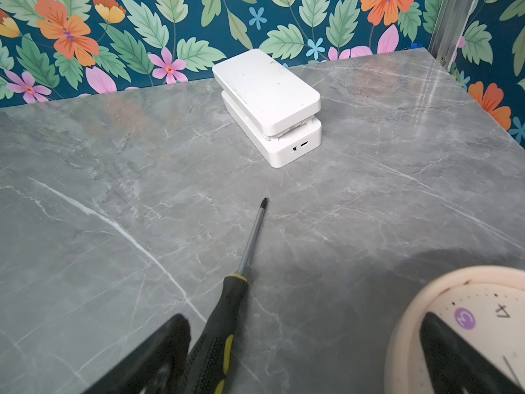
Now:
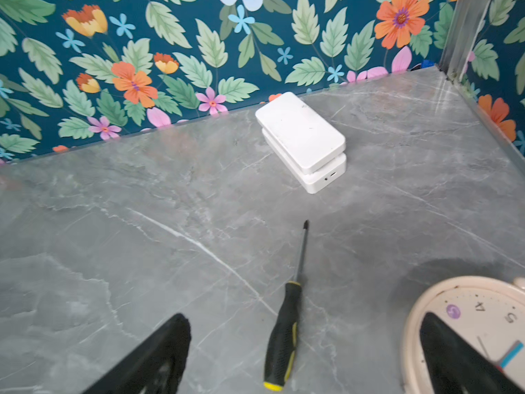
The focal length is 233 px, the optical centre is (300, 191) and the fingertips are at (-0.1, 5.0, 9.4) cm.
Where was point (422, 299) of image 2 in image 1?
[419, 301]
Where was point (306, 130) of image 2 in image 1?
[273, 85]
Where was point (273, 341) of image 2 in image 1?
[190, 365]
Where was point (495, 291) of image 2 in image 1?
[522, 289]
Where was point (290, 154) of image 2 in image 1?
[249, 111]
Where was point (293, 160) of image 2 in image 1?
[251, 119]
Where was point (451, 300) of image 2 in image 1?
[460, 302]
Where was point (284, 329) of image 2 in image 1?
[211, 344]
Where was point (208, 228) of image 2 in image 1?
[133, 205]
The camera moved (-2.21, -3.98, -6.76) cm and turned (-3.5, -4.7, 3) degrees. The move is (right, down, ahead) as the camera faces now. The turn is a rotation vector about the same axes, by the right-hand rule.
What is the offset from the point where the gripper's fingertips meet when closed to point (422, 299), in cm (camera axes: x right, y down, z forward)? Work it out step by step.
Same point in image 1: (419, 301)
Lens distortion: small
Corrected for the turn = (419, 301) rotated by (3.5, 4.7, -3) degrees = (446, 282)
Parallax in x = 446 − 422 = 24 px
Pixels from centre = 446 − 300 = 146 px
Depth = (focal length × move right − pixels from centre × move ahead) / parallax = (233 × (-2.21) − 146 × (-6.76)) / 24 = (-514.93 − (-986.96)) / 24 = 472.03 / 24 = 19.7 cm
Right of the camera ≈ 10.3 cm
Down from the camera ≈ 8.6 cm
Offset = (right, down, depth) − fingertips = (10.3, 8.6, 19.7) − (-0.1, 5.0, 9.4) = (10.4, 3.6, 10.3) cm
Between the fingers? no
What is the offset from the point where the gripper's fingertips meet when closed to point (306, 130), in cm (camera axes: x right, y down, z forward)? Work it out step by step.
Same point in image 1: (273, 85)
Lens distortion: small
Corrected for the turn = (273, 85) rotated by (3.5, 4.7, -3) degrees = (286, 69)
Parallax in y = 69 − 130 = -61 px
Pixels from centre = 69 − 191 = -122 px
Depth = (focal length × move down − pixels from centre × move ahead) / parallax = (233 × (-3.98) − (-122) × (-6.76)) / (-61) = (-927.34 − 824.72) / (-61) = -1752.06 / (-61) = 28.7 cm
Right of the camera ≈ 0.7 cm
Down from the camera ≈ -7.1 cm
Offset = (right, down, depth) − fingertips = (0.7, -7.1, 28.7) − (-0.1, 5.0, 9.4) = (0.8, -12.1, 19.3) cm
Between the fingers? no
